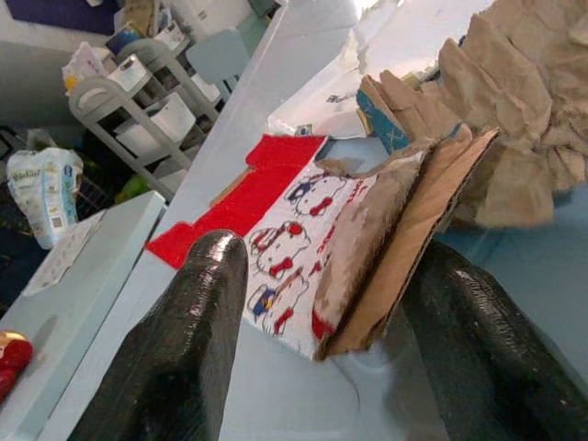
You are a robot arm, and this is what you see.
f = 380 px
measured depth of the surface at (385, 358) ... 10.3 cm.
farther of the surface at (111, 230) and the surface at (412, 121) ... The surface at (111, 230).
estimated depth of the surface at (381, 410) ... 9.5 cm.
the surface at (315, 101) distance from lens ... 25.7 cm.
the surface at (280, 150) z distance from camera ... 23.1 cm.
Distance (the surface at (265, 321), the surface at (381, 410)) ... 5.1 cm.
